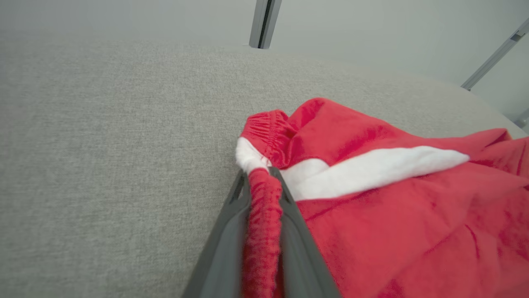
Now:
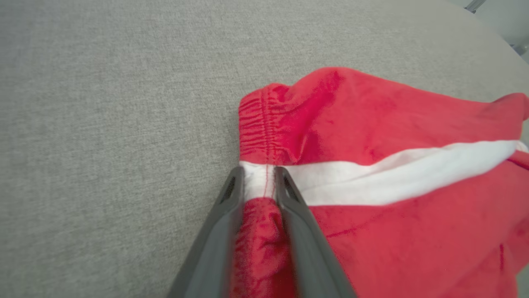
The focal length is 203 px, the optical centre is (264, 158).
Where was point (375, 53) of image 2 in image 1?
[367, 107]
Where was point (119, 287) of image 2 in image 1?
[128, 252]
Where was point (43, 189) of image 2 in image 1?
[88, 167]
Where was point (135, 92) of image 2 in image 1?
[173, 112]
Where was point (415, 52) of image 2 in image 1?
[404, 109]
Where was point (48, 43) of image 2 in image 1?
[116, 76]
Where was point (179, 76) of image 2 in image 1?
[208, 106]
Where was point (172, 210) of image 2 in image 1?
[186, 197]
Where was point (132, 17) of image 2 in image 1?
[179, 68]
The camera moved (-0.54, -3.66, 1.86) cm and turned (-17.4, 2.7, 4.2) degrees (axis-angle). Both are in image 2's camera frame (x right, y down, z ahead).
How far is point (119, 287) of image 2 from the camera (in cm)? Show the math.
Match in image 1: (128, 252)
Lens distortion: too large to triangulate
Depth: about 8.7 cm
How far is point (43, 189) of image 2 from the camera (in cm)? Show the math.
Match in image 1: (88, 167)
Lens distortion: too large to triangulate
Depth: about 9.2 cm
